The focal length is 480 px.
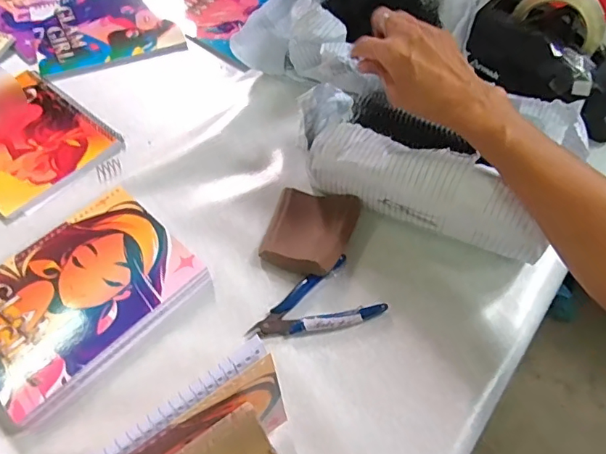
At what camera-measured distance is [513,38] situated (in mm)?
565

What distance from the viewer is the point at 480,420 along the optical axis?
406 mm

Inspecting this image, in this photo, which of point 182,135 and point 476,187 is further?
point 182,135

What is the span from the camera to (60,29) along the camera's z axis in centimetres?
70.0

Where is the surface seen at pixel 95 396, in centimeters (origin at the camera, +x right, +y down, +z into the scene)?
(-17.9, 14.6, 42.0)

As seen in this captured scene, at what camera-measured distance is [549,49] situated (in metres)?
0.550

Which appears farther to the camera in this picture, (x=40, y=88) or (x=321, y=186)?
(x=40, y=88)

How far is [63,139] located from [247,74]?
0.797ft

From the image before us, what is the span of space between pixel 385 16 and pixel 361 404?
34.2 centimetres

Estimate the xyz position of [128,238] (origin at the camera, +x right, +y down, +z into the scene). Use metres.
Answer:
(-0.175, 0.011, 0.489)

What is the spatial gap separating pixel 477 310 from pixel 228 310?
0.776 feet

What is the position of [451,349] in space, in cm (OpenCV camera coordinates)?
(13.4, 11.1, 43.5)

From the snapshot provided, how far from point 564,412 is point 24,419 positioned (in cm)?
127.9

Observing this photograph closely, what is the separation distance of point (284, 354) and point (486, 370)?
18.0 centimetres

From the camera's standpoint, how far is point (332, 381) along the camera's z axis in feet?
1.375

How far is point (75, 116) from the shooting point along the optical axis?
1.985 ft

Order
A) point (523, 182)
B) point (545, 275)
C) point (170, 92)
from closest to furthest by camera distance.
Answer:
1. point (523, 182)
2. point (545, 275)
3. point (170, 92)

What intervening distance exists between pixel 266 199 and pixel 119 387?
0.781ft

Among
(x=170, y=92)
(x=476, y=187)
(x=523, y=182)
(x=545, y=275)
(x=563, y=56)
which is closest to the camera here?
(x=523, y=182)

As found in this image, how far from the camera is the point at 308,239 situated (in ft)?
1.598

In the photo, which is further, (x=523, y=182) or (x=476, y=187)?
(x=476, y=187)

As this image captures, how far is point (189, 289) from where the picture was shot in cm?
46.2

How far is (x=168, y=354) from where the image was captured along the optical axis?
44.3cm
